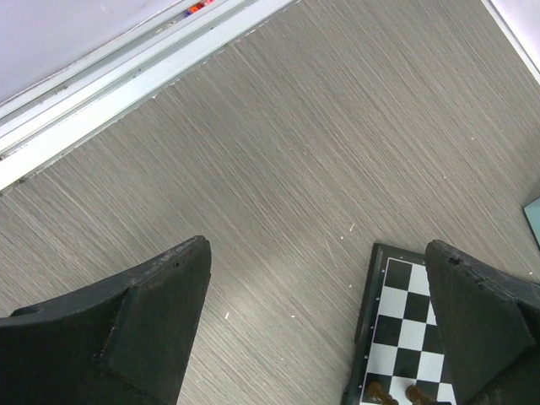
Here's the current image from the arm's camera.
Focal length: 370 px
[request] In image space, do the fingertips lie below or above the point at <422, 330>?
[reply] The fingertips appear above the point at <422, 330> in the picture.
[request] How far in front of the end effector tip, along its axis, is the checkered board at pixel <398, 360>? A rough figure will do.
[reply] Roughly 0.05 meters.
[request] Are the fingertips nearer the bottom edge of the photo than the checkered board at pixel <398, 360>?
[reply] No.
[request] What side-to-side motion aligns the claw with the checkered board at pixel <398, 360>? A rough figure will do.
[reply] Maybe 0.09 meters right.
